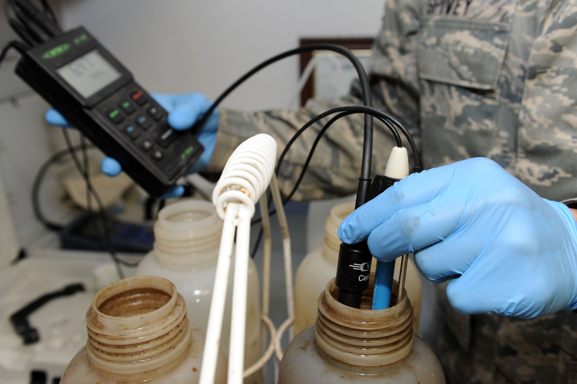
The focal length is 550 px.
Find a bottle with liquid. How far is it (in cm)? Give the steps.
Location: (139, 337)
Edge pixels: (87, 340), (221, 352)
Size in the image = sqrt((221 - 87)**2 + (352 - 340)**2) = 135 px
Physical size ~ 8.1 cm
Distance from the camera = focal length * physical size / size in the image = 550 * 8.1 / 135 = 33.0 cm
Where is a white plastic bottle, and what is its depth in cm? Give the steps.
Location: (198, 269)
Edge pixels: (163, 209), (260, 382)
Size in the image = sqrt((260 - 163)**2 + (382 - 209)**2) = 198 px
Physical size ~ 15.8 cm
Distance from the camera = focal length * physical size / size in the image = 550 * 15.8 / 198 = 43.9 cm
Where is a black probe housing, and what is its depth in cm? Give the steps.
Location: (357, 258)
Edge pixels: (344, 304), (380, 174)
Size in the image = sqrt((380 - 344)**2 + (304 - 174)**2) = 135 px
Physical size ~ 8.3 cm
Distance from the camera = focal length * physical size / size in the image = 550 * 8.3 / 135 = 33.8 cm
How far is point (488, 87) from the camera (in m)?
0.58
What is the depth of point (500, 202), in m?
0.36
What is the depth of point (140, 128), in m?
0.57
